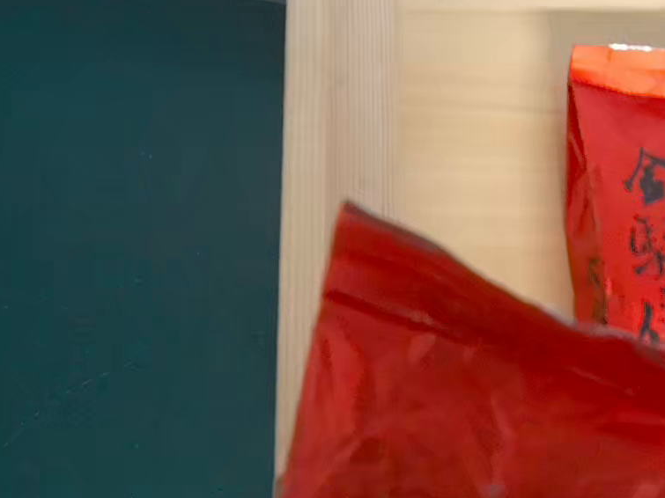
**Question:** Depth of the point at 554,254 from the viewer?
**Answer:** 14.4 cm.

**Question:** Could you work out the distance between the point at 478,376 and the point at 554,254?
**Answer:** 9.6 cm.

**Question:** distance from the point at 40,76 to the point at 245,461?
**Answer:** 24.8 cm.

